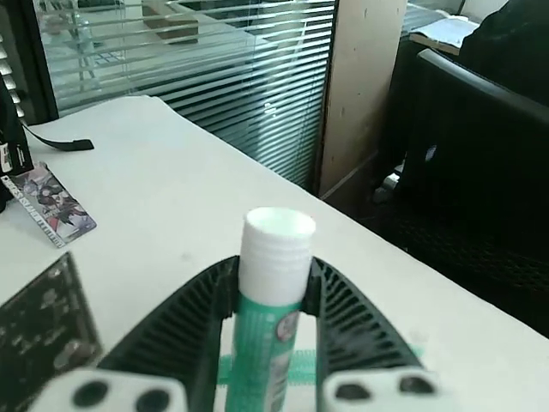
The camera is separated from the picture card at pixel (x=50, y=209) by 44.1cm.
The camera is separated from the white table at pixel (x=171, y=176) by 55.1cm.
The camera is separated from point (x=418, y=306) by 43.5cm.
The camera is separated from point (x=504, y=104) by 50.5cm.
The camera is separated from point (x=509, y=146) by 53.6cm.
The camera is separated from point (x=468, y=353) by 39.7cm.
